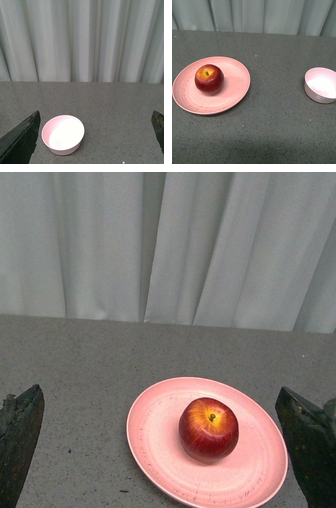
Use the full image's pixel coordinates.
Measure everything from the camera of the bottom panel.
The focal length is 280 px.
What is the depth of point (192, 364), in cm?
57.7
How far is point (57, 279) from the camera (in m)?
0.65
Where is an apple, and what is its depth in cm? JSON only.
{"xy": [208, 427], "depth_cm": 34.9}
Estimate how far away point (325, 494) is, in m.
0.08
